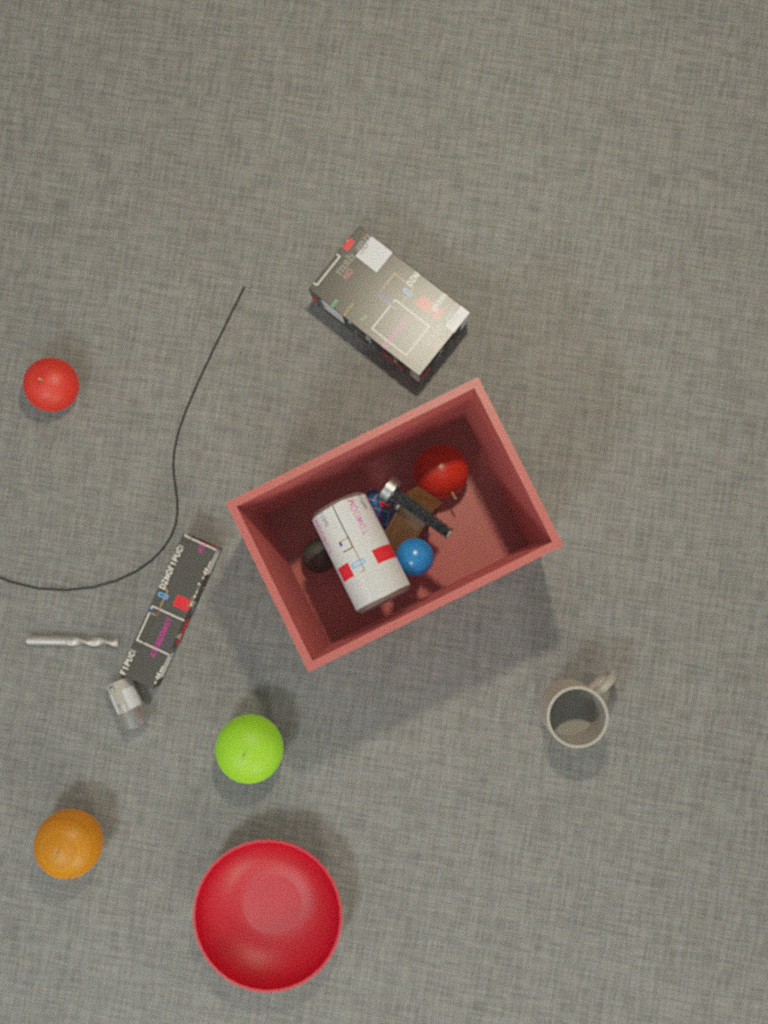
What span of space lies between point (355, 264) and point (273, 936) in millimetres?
839

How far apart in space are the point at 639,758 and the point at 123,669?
0.650 meters

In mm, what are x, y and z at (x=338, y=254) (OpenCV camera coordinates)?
(-56, -315, 1280)

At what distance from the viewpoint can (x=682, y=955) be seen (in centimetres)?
129.2

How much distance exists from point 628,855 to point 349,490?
0.573m

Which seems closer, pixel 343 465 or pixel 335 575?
pixel 343 465

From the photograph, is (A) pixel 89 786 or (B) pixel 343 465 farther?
(A) pixel 89 786

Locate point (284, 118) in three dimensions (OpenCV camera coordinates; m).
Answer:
(-0.129, -0.510, 1.354)

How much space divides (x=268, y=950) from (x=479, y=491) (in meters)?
0.630

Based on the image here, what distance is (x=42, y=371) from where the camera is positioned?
4.220ft

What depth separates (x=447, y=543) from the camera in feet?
4.332

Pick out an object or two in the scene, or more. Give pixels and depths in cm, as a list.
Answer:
- box [171,611]: 128.9 cm
- mug [576,710]: 130.5 cm

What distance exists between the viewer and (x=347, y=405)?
4.380 feet

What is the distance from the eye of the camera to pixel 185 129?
1.357 m

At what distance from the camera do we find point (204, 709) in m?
1.323

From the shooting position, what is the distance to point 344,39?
1.357m

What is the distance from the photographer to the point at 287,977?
50.16 inches
